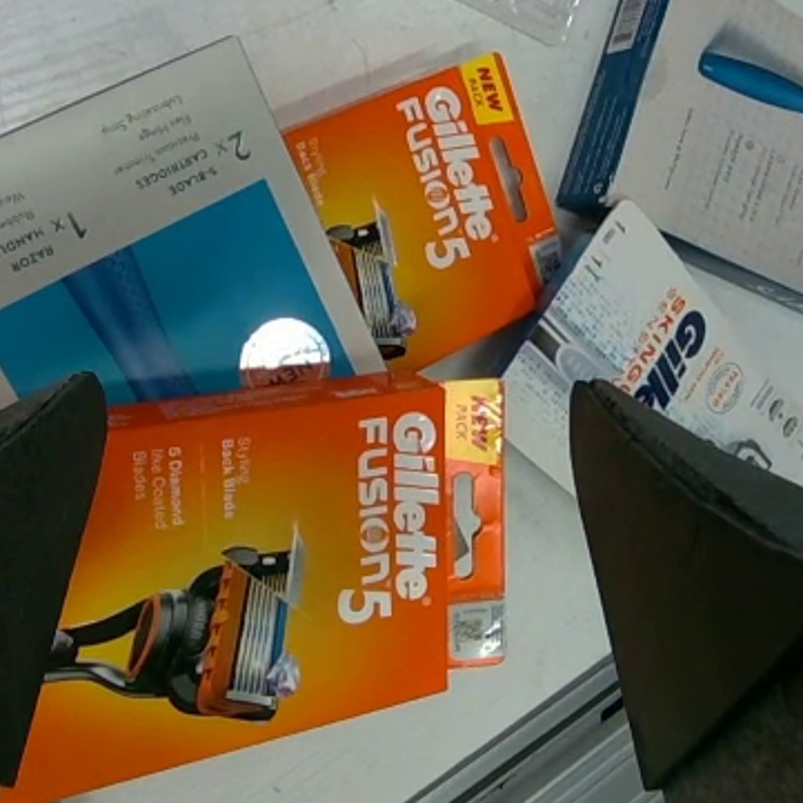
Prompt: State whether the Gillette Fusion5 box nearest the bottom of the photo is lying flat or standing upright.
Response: Lying flat

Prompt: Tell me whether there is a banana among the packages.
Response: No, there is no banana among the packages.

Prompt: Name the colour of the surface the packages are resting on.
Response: White

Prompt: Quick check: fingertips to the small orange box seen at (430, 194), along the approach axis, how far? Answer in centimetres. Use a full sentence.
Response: The gripper's remaining advance to be level with the small orange box seen at (430, 194) is 15.1 cm.

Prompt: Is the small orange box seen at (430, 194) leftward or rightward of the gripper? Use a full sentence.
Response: To line up with the small orange box seen at (430, 194), the gripper must shift right.

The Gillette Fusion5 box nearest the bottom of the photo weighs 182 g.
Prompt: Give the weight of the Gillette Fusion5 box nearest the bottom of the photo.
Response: The box weighs 182 g.

